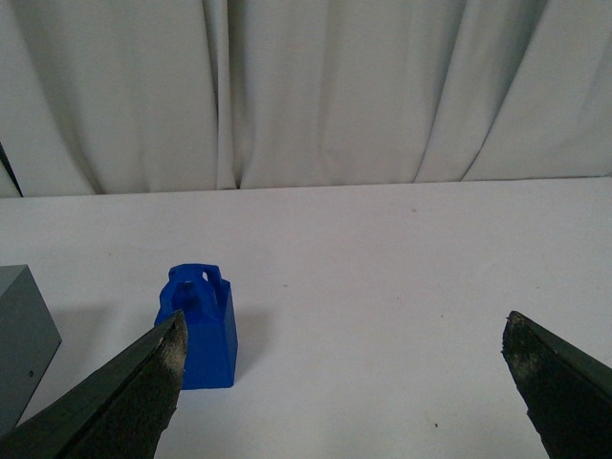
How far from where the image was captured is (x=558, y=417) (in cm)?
8.0

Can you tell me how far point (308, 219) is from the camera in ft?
1.779

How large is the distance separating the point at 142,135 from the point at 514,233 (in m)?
0.540

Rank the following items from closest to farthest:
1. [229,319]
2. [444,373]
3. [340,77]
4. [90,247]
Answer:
1. [229,319]
2. [444,373]
3. [90,247]
4. [340,77]

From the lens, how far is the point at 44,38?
1.496ft

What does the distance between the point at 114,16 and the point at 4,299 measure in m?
0.360

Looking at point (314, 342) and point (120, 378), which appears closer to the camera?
point (120, 378)

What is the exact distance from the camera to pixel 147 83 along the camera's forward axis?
489 millimetres

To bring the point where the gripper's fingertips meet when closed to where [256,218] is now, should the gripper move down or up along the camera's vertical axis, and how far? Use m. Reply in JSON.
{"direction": "up", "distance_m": 0.045}

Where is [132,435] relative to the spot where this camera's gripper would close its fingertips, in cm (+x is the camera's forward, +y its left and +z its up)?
(-2.7, 4.2, -1.7)

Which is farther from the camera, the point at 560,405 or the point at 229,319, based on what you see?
the point at 229,319

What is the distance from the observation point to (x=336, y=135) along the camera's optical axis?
576 mm

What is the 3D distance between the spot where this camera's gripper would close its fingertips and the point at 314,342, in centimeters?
25.2

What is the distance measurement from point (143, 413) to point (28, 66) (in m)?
0.544

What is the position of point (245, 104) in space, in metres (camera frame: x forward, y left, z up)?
(0.532, 0.086, 0.181)

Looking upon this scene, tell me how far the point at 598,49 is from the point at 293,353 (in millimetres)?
585

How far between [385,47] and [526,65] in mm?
202

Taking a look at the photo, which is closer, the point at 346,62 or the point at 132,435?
the point at 132,435

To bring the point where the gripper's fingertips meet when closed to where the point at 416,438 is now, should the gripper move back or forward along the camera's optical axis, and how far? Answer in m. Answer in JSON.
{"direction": "forward", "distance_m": 0.165}

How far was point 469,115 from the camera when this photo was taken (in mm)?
585

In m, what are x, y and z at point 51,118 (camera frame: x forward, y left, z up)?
(0.501, 0.339, 0.154)

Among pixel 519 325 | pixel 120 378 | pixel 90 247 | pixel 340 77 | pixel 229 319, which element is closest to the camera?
pixel 120 378

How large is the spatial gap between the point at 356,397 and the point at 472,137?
48.1 centimetres

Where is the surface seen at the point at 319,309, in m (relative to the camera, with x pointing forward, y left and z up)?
(0.380, -0.013, -0.075)

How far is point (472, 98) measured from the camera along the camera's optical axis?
565 mm

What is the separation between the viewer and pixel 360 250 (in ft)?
1.567

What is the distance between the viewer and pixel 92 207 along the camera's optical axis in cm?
56.3
